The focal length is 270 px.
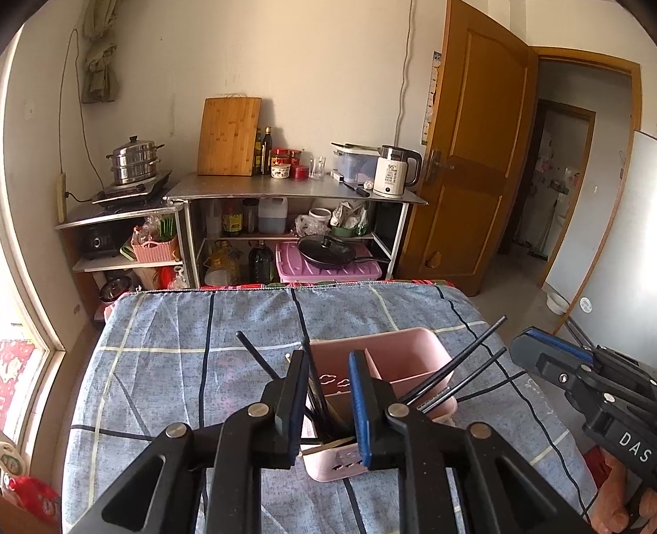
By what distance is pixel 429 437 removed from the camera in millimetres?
59

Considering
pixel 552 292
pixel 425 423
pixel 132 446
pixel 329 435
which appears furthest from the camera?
pixel 552 292

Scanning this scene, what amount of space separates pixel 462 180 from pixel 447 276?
2.179 ft

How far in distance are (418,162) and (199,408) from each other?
124.3 centimetres

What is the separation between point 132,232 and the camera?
1.078m

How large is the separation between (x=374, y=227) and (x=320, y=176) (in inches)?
18.41

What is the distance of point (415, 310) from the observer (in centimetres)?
53.4

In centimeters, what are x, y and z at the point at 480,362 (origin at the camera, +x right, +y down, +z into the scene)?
(27.6, 16.7, 41.4)

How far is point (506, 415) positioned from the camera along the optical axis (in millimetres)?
312

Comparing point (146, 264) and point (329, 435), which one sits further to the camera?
point (146, 264)

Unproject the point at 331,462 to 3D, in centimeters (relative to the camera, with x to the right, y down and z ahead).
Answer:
(0.2, 18.1, 20.6)

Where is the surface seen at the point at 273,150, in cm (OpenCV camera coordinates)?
(-30.2, -64.4, 137.2)

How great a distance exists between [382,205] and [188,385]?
1495 mm

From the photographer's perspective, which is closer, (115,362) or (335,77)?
(115,362)

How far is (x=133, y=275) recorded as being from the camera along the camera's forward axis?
1261 millimetres

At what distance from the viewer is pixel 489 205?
4.907 feet

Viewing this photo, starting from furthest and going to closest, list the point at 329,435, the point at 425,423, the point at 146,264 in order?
the point at 146,264, the point at 329,435, the point at 425,423

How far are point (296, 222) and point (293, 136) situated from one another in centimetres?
49.9

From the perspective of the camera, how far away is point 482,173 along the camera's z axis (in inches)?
53.47

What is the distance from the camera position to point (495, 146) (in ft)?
4.183

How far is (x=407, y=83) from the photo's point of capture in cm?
133.7

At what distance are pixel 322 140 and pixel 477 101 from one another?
3.013 ft

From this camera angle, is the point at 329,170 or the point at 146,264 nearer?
the point at 146,264
